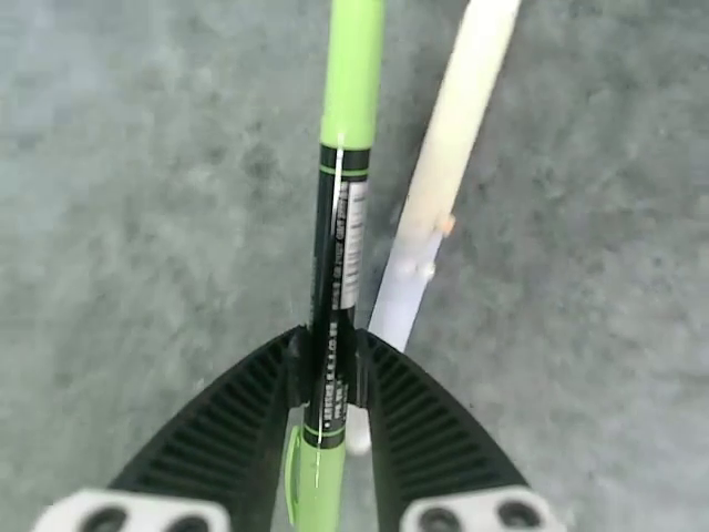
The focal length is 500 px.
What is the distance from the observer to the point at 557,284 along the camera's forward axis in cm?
15.3

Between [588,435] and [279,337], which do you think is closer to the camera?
[279,337]

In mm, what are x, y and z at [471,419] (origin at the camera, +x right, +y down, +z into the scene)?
(21, 30, 97)

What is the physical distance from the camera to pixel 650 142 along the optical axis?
0.458ft

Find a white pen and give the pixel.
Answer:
[443,188]

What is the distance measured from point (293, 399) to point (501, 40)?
9.9cm

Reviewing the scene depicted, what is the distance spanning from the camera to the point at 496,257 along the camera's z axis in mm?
150

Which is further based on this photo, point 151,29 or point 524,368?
point 524,368

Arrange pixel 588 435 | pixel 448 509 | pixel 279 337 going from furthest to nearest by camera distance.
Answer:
pixel 588 435 → pixel 279 337 → pixel 448 509

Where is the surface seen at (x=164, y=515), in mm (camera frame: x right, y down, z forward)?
(-28, 35, 71)

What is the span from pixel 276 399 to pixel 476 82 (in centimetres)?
8.9

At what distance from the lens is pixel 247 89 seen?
0.132 meters

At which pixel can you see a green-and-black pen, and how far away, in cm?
[341, 267], 11.6 cm

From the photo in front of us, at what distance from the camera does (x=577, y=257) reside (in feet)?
0.493

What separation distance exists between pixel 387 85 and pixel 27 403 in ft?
0.486

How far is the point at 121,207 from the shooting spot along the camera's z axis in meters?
0.141

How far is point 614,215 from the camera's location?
0.146m

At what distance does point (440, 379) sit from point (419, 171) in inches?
2.75

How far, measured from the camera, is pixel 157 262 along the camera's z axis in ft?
0.479
